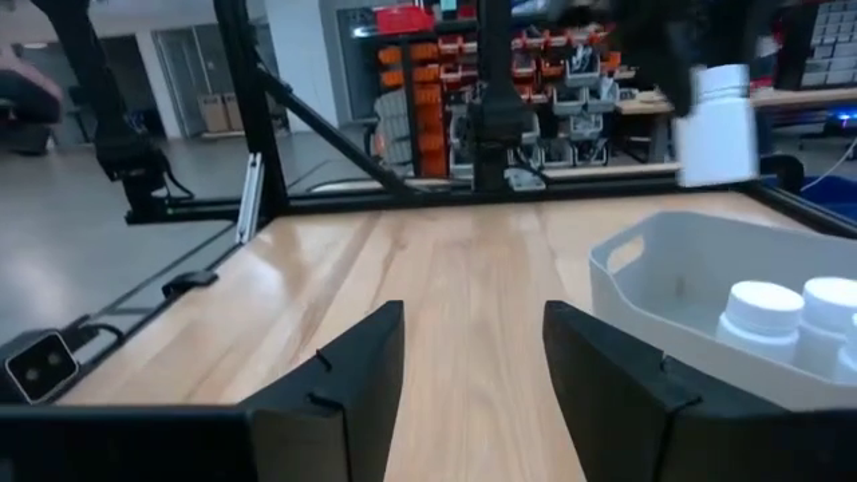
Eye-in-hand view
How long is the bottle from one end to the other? 0.077 metres.
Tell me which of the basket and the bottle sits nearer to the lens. The bottle.
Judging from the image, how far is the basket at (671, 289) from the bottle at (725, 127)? 0.169 metres.
